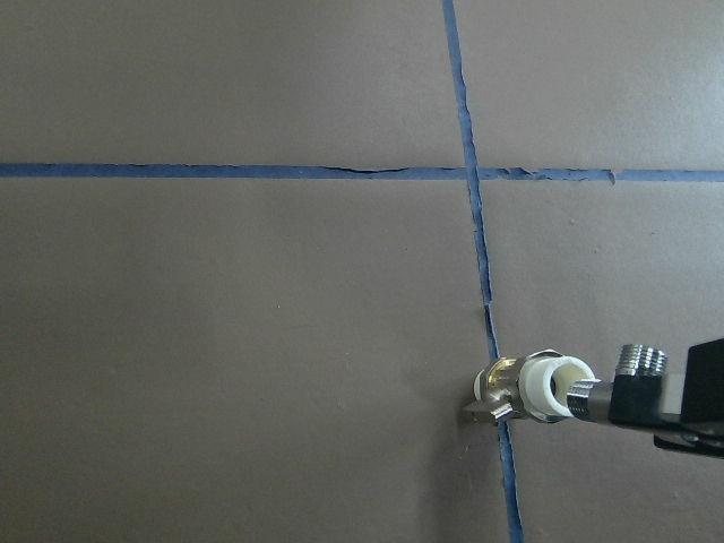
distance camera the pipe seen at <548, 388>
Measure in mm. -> 284 millimeters.
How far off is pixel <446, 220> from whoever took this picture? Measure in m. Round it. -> Approximately 0.40 meters.
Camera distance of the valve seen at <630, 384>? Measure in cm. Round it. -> 23 centimeters or so.
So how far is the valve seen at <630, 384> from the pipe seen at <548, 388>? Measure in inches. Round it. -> Around 2 inches.
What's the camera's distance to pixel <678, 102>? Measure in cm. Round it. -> I'd say 48 centimeters.
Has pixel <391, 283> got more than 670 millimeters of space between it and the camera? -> no
